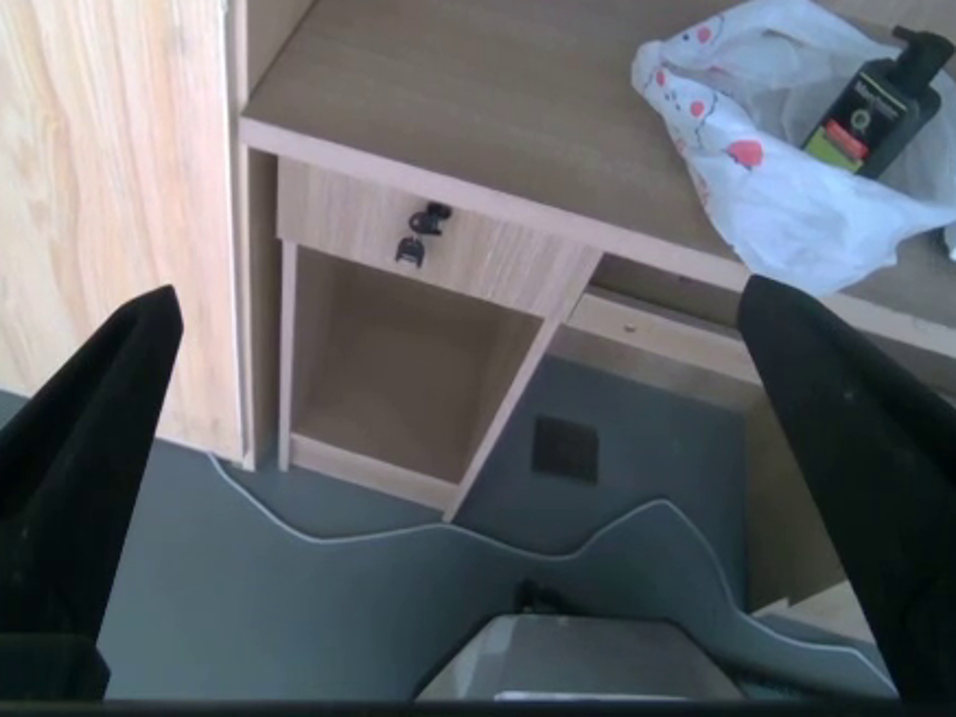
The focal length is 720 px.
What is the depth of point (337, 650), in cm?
97.8
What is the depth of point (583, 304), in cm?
66.4
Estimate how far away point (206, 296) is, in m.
0.762
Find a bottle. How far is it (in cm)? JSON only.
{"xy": [887, 103], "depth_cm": 58.4}
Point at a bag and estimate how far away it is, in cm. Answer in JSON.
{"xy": [819, 243], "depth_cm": 52.5}
